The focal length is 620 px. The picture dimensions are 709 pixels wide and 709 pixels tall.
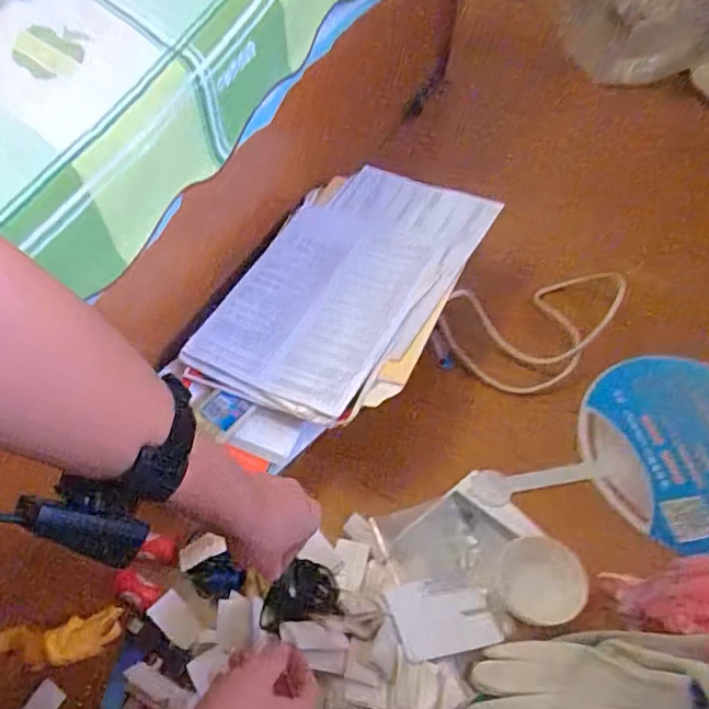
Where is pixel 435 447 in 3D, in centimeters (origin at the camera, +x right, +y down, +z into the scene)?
(9.6, 11.4, 76.7)

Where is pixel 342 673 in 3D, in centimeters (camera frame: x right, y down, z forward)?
(-1.2, 29.6, 57.1)

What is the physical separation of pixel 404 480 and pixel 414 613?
0.15 meters

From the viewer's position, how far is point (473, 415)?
797 mm

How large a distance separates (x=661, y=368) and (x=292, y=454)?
1.572 ft

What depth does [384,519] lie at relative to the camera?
2.317ft

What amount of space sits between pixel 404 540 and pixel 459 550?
0.200ft

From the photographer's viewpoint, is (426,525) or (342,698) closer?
(342,698)

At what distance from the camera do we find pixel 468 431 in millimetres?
783

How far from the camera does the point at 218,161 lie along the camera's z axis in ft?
2.05

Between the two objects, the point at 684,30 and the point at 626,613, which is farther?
the point at 684,30

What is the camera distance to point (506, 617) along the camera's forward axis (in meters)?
0.65

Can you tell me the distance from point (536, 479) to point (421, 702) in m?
0.29

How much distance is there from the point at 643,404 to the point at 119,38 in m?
0.71

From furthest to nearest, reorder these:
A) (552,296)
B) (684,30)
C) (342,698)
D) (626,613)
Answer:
(684,30), (552,296), (626,613), (342,698)

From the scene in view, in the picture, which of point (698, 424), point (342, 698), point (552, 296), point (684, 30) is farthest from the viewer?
point (684, 30)

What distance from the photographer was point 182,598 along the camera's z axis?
25.03 inches

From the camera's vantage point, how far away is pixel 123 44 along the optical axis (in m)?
0.51

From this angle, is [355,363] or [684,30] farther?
[684,30]

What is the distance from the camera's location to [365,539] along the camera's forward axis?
68.7 centimetres

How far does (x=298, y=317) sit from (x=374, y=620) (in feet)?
1.14

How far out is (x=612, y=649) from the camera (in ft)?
1.99

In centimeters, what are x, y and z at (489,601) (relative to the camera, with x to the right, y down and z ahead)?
(13.8, 25.7, 65.9)
